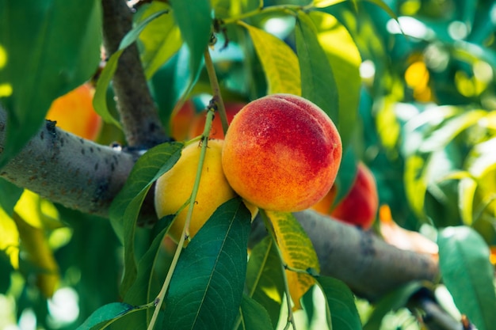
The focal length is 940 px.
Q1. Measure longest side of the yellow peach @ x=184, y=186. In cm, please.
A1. 6.2 cm

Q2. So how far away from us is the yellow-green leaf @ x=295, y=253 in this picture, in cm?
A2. 60.2 cm

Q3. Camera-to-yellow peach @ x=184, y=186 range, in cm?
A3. 54.7 cm

